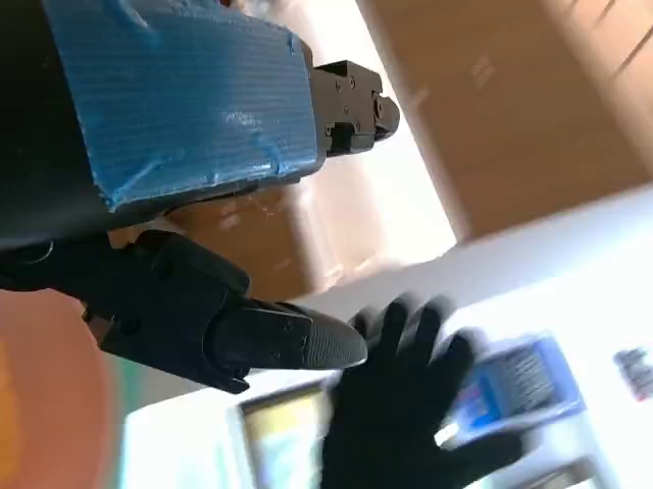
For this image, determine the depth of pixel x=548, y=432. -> 1.019 m
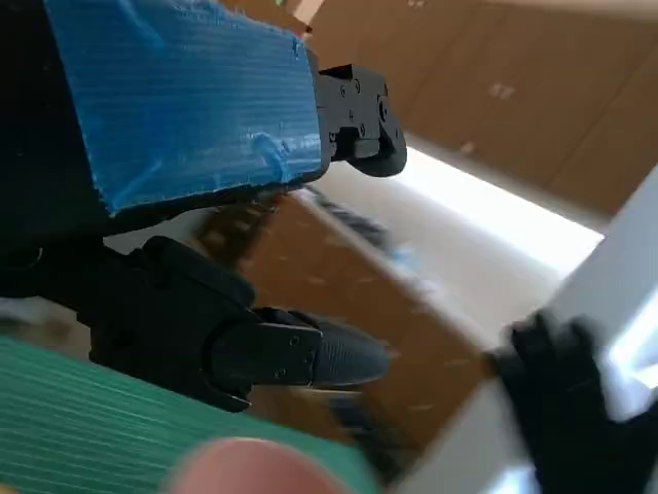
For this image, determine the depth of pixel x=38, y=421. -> 0.345 m
